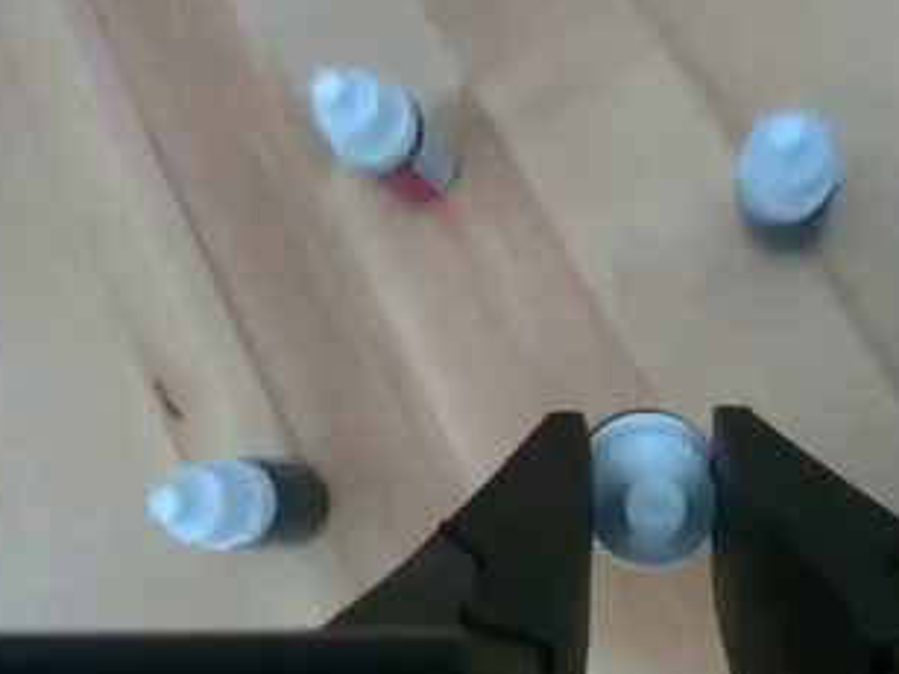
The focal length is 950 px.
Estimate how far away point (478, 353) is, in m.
0.213
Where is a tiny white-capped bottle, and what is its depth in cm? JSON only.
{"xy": [385, 142], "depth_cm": 19.3}
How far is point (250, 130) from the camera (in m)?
0.239
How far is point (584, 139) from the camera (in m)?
0.219
